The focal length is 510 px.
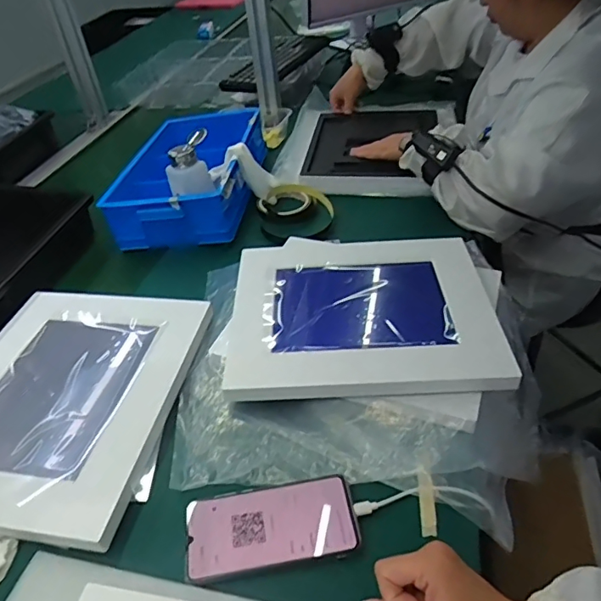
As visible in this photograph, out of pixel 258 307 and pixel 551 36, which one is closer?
pixel 258 307

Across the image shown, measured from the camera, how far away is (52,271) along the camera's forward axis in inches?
31.97

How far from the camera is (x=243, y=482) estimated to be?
479 millimetres

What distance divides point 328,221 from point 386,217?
0.377 ft

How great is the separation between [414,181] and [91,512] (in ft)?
2.108

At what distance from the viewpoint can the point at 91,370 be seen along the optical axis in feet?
1.861

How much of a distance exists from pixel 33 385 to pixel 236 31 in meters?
1.280

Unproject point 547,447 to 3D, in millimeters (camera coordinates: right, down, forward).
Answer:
(470, 281, 968)

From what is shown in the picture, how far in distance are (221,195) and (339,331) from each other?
0.981ft

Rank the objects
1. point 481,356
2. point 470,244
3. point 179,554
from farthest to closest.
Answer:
point 470,244
point 481,356
point 179,554

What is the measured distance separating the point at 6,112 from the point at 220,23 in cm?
110.9

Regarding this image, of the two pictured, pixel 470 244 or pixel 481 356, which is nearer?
pixel 481 356

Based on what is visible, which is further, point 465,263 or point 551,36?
point 551,36

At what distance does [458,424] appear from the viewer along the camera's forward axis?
0.500 m

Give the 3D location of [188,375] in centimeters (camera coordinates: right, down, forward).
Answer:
(-12.6, 8.4, 57.0)

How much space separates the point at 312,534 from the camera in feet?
1.427

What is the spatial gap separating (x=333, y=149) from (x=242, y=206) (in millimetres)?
239

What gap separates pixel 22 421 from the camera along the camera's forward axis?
0.524 metres

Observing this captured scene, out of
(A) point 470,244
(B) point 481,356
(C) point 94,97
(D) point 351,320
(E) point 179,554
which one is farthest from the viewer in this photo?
(C) point 94,97

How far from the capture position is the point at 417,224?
0.803 meters

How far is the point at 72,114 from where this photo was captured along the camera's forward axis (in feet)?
3.853

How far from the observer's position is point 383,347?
55.3 centimetres

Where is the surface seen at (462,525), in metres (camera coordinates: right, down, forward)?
(0.141, 0.196, 0.444)
